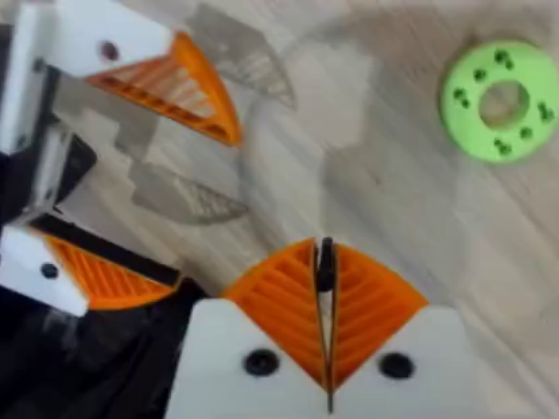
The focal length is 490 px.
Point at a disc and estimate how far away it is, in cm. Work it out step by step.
Location: (500, 100)
Edges: (462, 59), (545, 142)
Span in the image = sqrt((545 - 462)**2 + (142 - 59)**2) = 117 px
Physical span ~ 9.1 cm
Depth = focal length * physical span / span in the image = 490 * 9.1 / 117 = 38.1 cm
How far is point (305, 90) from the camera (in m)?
0.40
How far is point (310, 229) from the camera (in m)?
0.45
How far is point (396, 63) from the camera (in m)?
0.39
